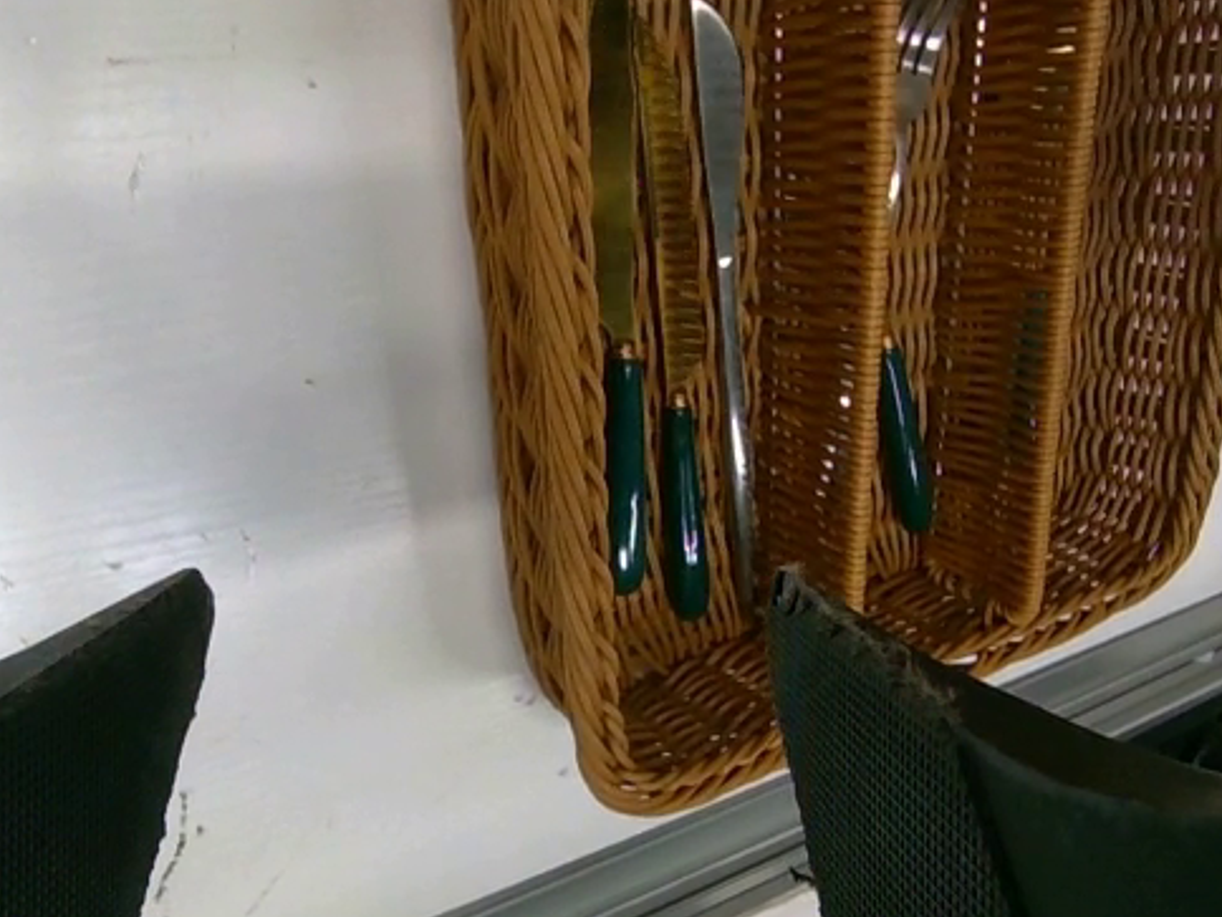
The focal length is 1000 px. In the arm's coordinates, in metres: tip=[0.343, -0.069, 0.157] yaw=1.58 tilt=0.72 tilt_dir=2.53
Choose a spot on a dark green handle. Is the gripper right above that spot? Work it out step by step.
Dark green handle: pixel (682, 481)
Spot straight below the gripper: (265, 392)
Gap right in the image ≈ 0.130 m
Gap up in the image ≈ -0.039 m
Image right, in the arm's axes = (cos(yaw), sin(yaw)) = (cos(1.58), sin(1.58)) = (-0.009, 1.000)
Image up, in the arm's axes = (-sin(yaw), cos(yaw)) = (-1.000, -0.009)
Move = gap right × image right + gap up × image up = 0.130 × (-0.009, 1.000) + (-0.039) × (-1.000, -0.009) = (0.038, 0.130) m
Target = tip + move = (0.343, -0.069) + (0.038, 0.130) = (0.381, 0.061) m
Distance to move = √(0.038² + 0.130²) = 0.135 m
Lined up (within 0.02 m)? 0.135 ≥ 0.02, so no
